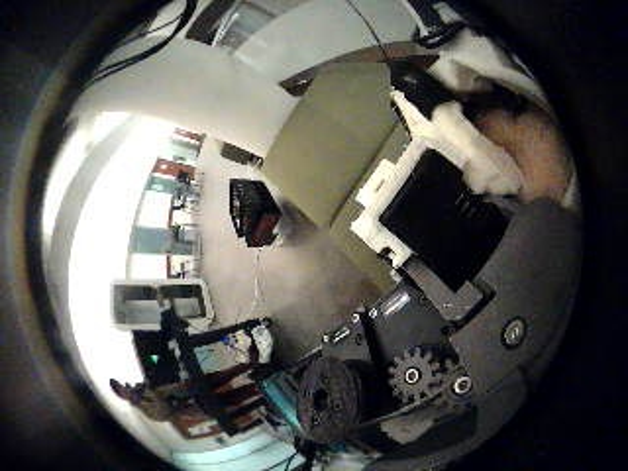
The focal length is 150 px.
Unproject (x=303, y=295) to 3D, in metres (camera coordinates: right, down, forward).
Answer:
(-0.070, 0.514, 1.136)

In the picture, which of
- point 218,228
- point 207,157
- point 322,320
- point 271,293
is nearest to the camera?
point 322,320

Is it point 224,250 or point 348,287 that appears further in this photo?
point 224,250

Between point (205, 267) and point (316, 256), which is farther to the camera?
point (205, 267)

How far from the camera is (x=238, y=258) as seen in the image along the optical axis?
1.899m

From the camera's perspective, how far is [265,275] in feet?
4.788

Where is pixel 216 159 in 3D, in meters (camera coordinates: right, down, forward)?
(-2.600, -1.977, 3.338)

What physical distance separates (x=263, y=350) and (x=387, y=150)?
1454 millimetres

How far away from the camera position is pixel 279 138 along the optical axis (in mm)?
712

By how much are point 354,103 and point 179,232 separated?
18.248 feet

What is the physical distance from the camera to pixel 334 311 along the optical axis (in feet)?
3.123

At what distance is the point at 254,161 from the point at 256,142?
3.738ft

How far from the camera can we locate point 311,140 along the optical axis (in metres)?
0.562

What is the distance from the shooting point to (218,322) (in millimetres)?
2429

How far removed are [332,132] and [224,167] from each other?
314.8 centimetres

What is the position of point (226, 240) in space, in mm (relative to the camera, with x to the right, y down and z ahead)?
(-1411, 140, 2233)

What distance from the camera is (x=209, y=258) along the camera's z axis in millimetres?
2879

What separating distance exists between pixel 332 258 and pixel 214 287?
277.8 cm

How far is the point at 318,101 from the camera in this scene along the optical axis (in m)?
0.553

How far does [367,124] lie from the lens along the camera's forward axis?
1.325ft

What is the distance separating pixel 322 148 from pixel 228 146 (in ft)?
5.480

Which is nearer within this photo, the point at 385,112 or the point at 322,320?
the point at 385,112

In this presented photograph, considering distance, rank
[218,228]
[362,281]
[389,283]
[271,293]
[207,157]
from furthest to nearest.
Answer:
1. [207,157]
2. [218,228]
3. [271,293]
4. [362,281]
5. [389,283]
